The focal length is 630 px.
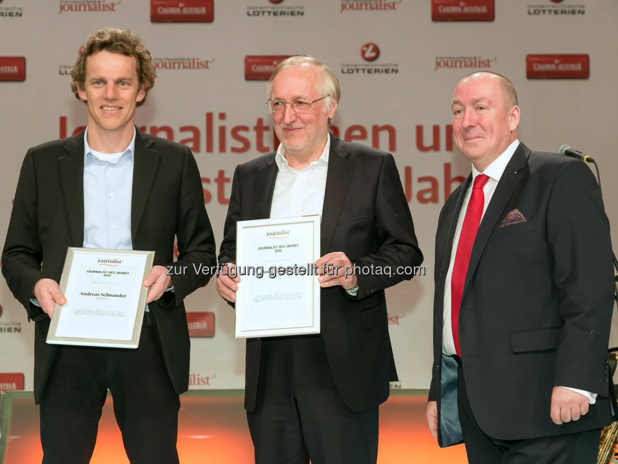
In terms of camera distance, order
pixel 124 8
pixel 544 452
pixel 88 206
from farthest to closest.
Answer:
pixel 124 8, pixel 88 206, pixel 544 452

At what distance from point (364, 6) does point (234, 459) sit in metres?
3.88

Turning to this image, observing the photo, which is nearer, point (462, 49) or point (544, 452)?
point (544, 452)

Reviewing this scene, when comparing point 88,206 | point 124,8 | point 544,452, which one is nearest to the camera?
point 544,452

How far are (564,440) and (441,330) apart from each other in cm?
55

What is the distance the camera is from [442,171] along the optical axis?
18.1ft

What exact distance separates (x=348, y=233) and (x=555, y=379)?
875 mm

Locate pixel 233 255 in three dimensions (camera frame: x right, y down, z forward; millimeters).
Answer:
(-306, 97, 2534)

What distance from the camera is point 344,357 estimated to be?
2289 millimetres

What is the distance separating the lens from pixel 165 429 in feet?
7.43

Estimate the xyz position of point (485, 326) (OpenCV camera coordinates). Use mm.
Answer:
(583, 309, 2068)

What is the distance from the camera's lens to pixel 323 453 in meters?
2.26

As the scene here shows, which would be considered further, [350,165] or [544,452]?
[350,165]

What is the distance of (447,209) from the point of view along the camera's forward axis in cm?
258

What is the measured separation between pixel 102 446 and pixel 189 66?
10.7ft

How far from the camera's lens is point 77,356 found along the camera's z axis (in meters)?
2.24

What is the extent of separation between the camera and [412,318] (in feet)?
18.2

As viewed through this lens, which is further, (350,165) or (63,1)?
(63,1)

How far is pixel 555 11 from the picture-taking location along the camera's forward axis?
17.9 feet

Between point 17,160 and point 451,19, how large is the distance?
4004 millimetres

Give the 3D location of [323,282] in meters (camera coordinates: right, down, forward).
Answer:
(0.05, 0.18, 2.19)

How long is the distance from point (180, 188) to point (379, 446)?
7.21ft

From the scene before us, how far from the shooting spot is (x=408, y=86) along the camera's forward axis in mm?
5505
